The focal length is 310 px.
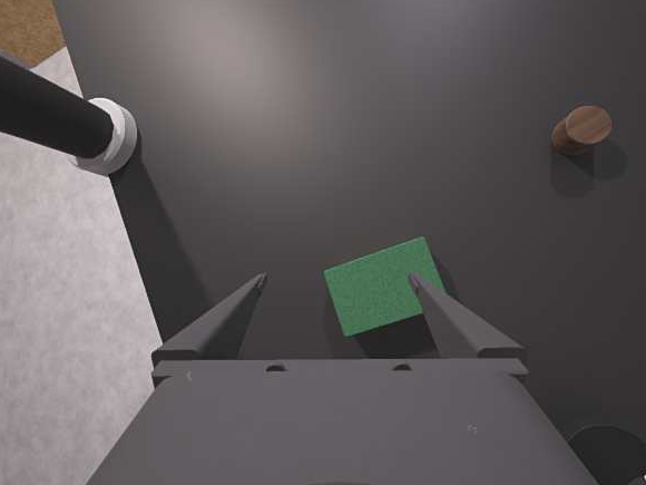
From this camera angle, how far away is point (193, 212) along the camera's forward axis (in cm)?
35.4

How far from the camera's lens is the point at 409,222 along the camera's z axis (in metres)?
0.295

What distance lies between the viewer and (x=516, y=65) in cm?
28.2

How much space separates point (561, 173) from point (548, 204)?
0.031 metres

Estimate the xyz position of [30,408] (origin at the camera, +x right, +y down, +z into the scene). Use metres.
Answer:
(-1.300, 0.740, 1.436)

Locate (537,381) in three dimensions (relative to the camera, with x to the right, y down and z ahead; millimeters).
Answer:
(185, 120, 259)

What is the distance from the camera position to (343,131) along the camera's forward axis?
31.8 cm

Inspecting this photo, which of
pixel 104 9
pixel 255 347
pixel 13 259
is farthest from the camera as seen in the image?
pixel 13 259

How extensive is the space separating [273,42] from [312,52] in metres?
0.050

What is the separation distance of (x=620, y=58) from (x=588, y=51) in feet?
0.087

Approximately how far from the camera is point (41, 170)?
60.62 inches

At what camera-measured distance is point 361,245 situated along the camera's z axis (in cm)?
30.5

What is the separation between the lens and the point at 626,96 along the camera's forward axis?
258 mm

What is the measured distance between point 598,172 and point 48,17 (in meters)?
2.132

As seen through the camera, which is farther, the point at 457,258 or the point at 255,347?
the point at 255,347

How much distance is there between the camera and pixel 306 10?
34.0 centimetres

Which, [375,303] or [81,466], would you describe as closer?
[375,303]
